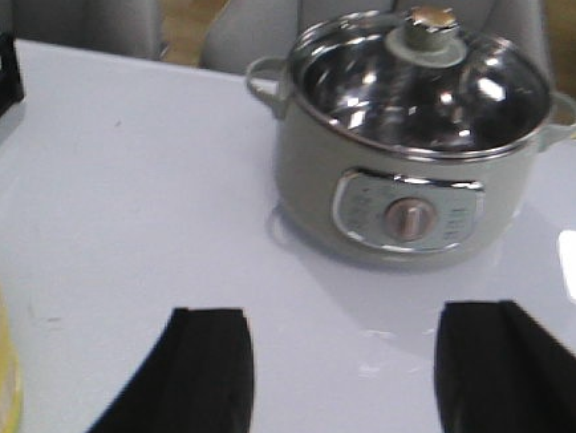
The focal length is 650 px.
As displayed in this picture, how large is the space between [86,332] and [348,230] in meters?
0.219

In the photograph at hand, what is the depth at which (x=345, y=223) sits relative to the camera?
21.33 inches

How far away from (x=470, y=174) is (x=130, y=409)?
453mm

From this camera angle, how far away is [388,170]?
50.4 centimetres

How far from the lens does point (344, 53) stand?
581 mm

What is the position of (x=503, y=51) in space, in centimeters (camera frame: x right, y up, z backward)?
(20.2, 15.5, -59.5)

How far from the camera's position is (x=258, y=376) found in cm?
50.4

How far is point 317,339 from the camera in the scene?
0.534m

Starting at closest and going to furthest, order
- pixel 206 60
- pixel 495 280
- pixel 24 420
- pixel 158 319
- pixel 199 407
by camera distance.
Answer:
pixel 199 407
pixel 24 420
pixel 158 319
pixel 495 280
pixel 206 60

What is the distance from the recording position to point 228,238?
611mm

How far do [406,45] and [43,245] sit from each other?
0.359 meters

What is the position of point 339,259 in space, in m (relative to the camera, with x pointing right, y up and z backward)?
(0.047, -0.040, -0.602)

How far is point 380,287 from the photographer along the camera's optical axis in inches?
22.87

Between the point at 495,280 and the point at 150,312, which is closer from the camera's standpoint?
the point at 150,312

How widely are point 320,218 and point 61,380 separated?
0.232 meters

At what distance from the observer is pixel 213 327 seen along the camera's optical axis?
108 mm

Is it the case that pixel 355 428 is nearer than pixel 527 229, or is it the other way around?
pixel 355 428

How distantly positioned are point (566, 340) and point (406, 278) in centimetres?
14.4

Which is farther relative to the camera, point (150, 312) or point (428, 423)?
point (150, 312)

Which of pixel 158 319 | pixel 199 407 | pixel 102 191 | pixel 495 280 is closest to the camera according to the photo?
pixel 199 407

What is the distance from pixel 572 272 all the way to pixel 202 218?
356 mm

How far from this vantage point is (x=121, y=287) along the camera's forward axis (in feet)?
1.836

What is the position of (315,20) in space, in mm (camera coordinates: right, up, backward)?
(37, 271, -891)
